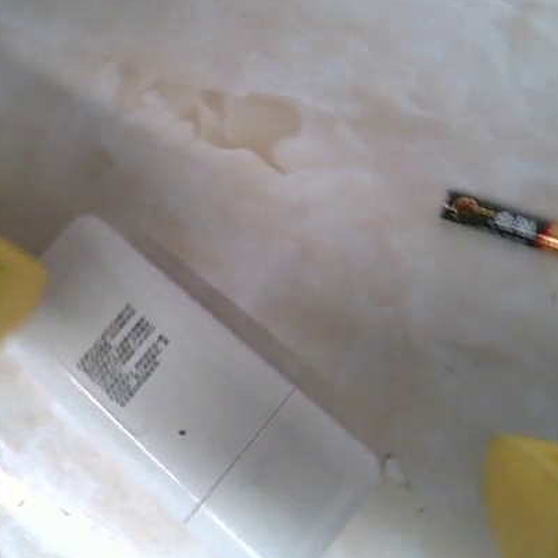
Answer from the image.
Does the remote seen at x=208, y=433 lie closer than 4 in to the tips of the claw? Yes
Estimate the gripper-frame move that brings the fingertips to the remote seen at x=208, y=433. 0.3 in to the left; 1.8 in down; 2.2 in forward
